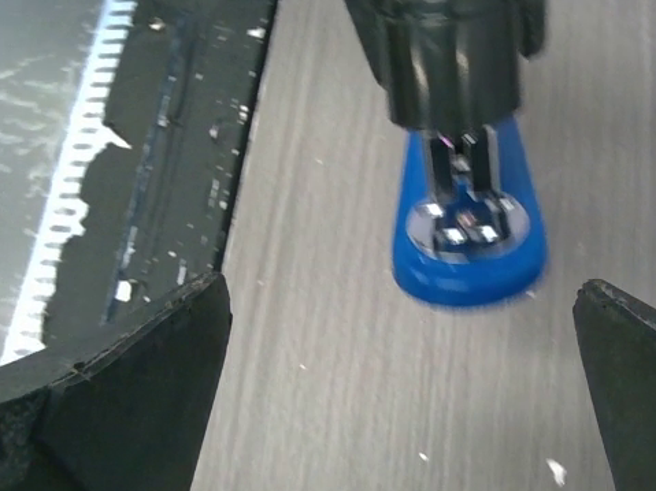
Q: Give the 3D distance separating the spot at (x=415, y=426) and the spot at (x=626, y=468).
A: 7.4 inches or so.
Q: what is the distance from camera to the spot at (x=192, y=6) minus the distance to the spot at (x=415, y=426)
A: I'd say 4.3 inches.
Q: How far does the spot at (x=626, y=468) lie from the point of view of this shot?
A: It's about 4.3 inches away.
